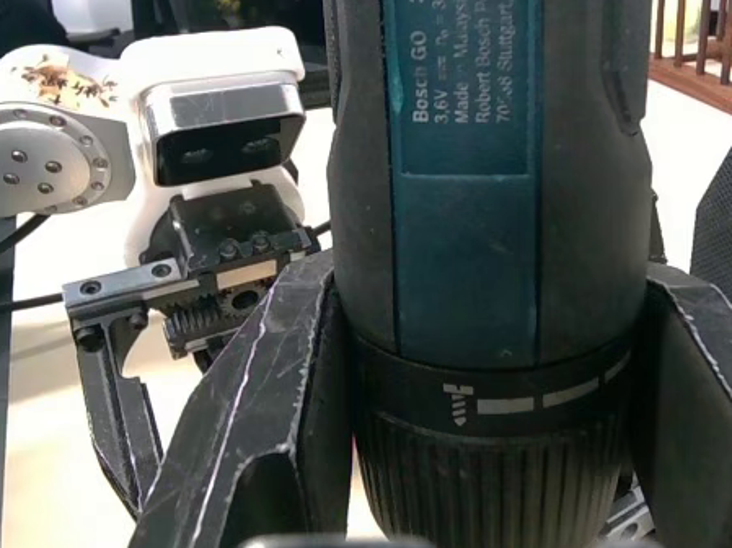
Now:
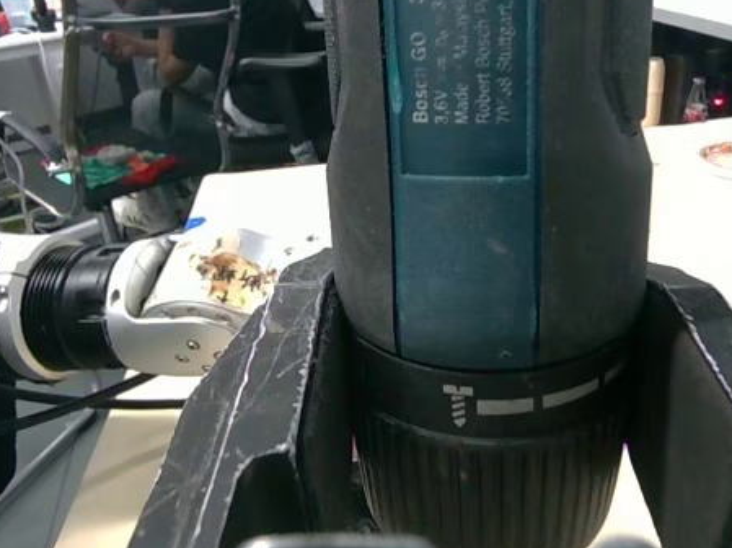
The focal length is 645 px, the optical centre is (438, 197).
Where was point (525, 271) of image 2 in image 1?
moved
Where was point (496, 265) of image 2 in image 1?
moved
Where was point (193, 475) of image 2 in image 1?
on the gripper
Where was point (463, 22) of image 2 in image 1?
moved
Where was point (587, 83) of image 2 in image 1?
on the gripper
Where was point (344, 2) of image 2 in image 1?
on the gripper
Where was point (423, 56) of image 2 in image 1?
moved
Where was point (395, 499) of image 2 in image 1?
on the gripper
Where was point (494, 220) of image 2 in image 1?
moved
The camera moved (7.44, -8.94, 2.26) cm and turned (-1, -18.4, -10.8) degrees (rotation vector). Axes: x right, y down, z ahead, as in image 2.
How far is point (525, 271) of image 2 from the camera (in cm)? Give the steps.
In image 1: it moved, so can't triangulate
Depth: about 6.5 cm
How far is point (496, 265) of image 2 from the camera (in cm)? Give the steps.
In image 1: it moved, so can't triangulate
Depth: about 6.5 cm
